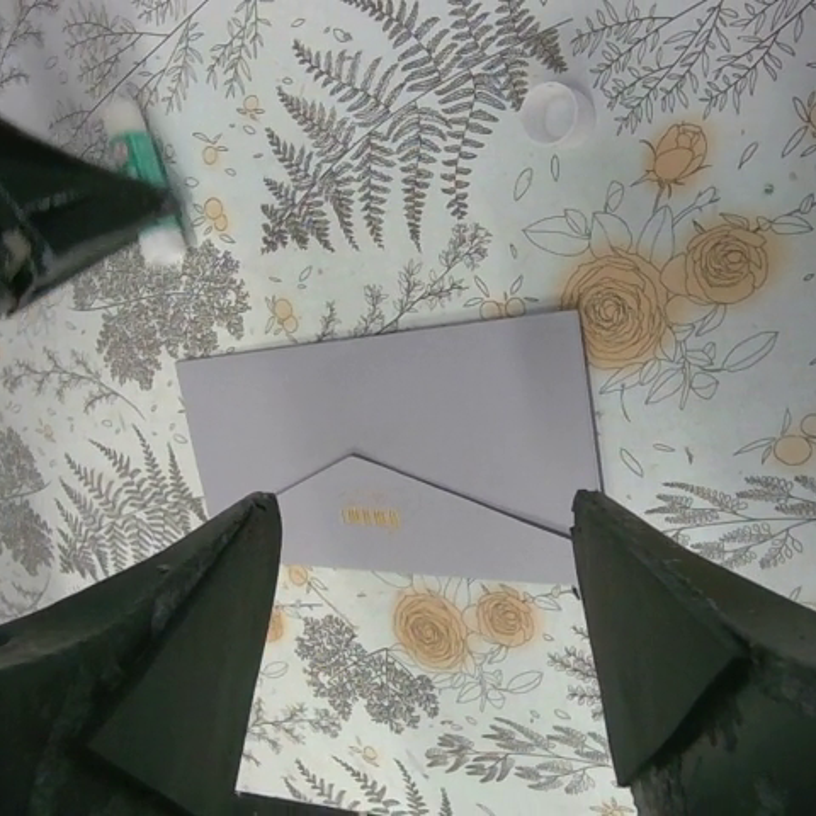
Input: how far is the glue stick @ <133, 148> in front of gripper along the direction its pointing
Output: 25.3 cm
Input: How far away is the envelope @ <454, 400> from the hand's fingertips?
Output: 15.7 cm
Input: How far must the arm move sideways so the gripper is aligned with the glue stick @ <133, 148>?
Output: Left: 14.6 cm
